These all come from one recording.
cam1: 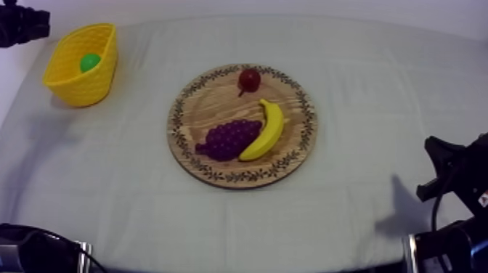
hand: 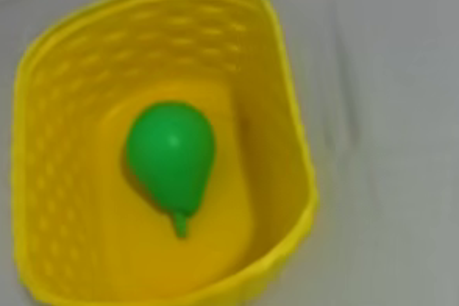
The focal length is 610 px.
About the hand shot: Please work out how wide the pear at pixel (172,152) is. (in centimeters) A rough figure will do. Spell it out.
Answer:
Seven centimetres.
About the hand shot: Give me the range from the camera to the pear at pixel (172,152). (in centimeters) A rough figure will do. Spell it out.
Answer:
Forty-two centimetres.
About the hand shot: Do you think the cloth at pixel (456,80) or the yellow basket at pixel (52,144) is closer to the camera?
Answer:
The yellow basket.
